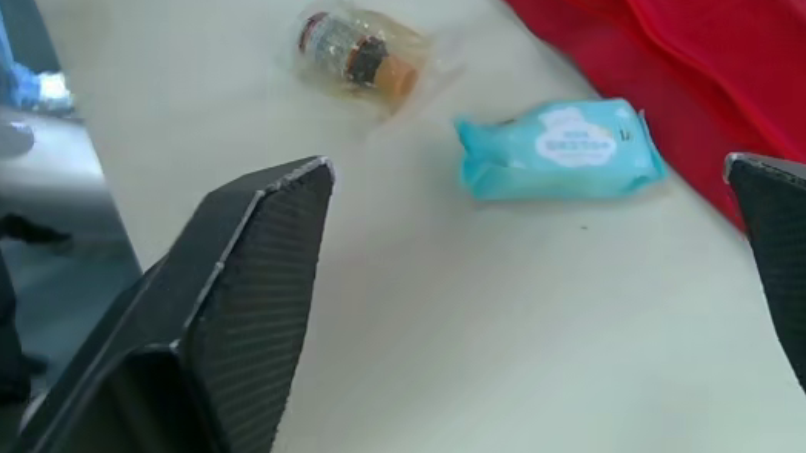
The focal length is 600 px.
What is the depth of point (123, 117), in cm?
29.9
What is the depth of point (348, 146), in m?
0.295
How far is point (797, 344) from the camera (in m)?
0.082
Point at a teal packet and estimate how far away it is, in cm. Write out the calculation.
Location: (568, 149)
Endpoints: (465, 158), (652, 145)
Apparent span = √((652 − 465)² + (158 − 145)²) = 187 px
Real span ≈ 9.0 cm
Distance = focal length × real span / apparent span = 600 × 9.0 / 187 = 28.9 cm
